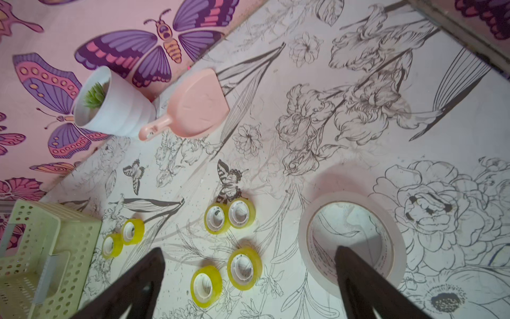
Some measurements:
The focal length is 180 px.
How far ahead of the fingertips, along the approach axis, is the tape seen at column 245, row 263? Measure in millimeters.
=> 113 millimeters
